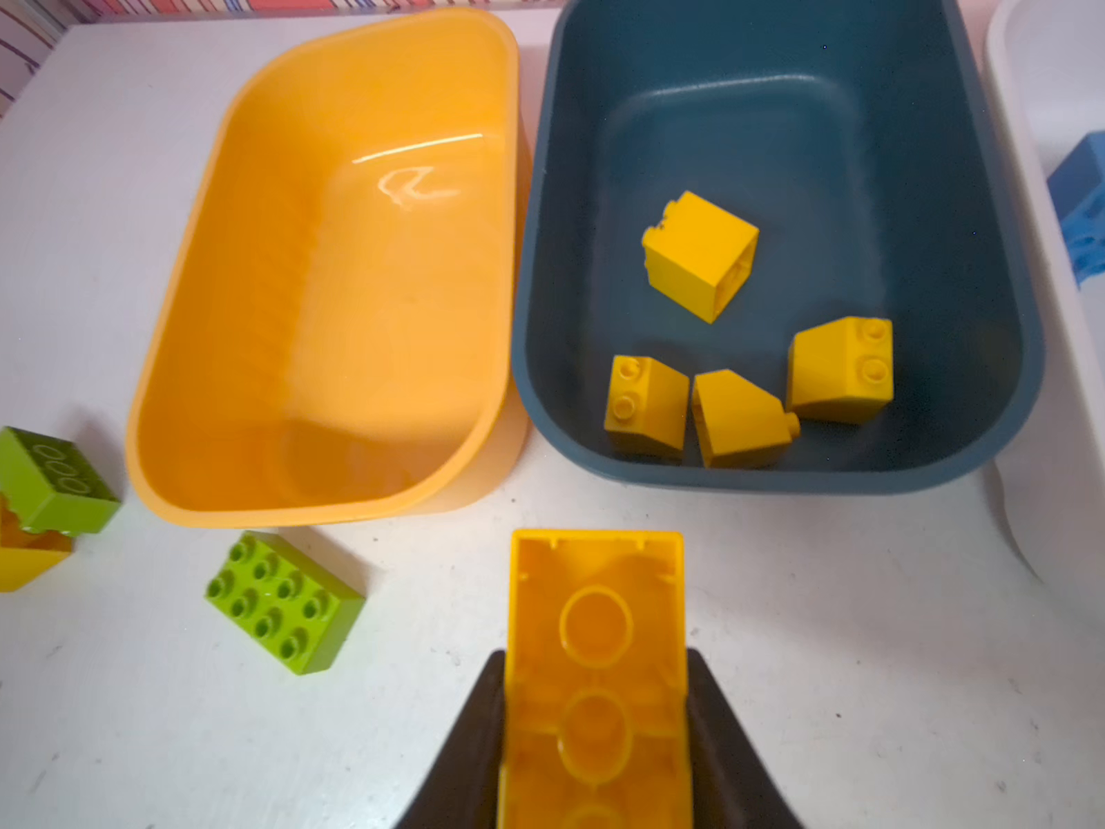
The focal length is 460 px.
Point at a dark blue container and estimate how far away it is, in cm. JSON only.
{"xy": [810, 110], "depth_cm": 25.3}
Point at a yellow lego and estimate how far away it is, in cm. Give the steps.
Pixel: (598, 767)
Opposite edges: (505, 679), (686, 679)
Size in the image = 686 - 505 = 181 px
True size ≈ 3.1 cm
Depth = focal length · true size / size in the image = 460 · 3.1 / 181 = 7.9 cm
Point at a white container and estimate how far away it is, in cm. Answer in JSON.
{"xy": [1090, 64], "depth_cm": 20.6}
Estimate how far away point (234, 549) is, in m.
0.212
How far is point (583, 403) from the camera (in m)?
0.219
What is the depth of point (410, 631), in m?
0.208
